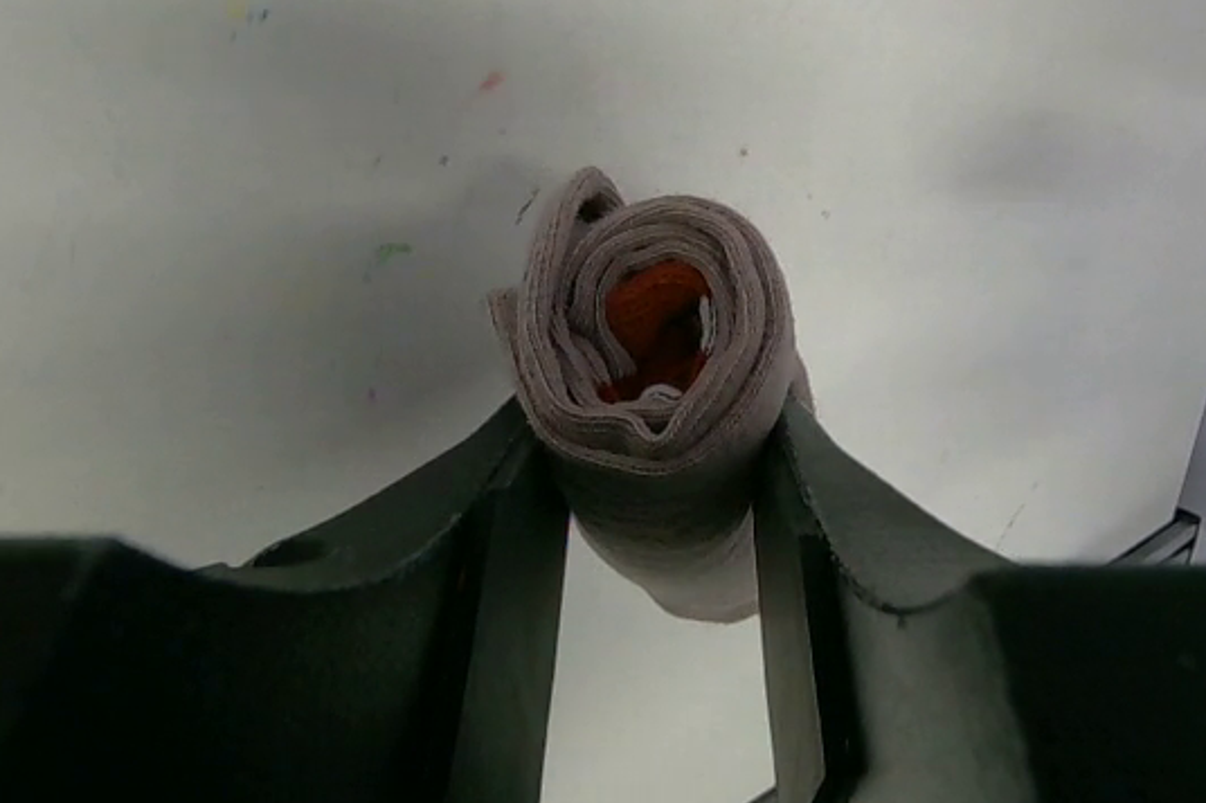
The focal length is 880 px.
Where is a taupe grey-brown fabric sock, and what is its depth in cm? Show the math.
Pixel: (651, 468)
Opposite edges: (540, 436), (795, 349)
Size in pixels = sqrt((795 - 540)^2 + (436 - 349)^2) = 269 px
Physical size ≈ 3.4 cm
Depth = focal length * physical size / size in pixels = 880 * 3.4 / 269 = 11.1 cm
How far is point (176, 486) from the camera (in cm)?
15.7
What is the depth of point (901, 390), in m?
0.306
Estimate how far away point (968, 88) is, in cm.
28.3
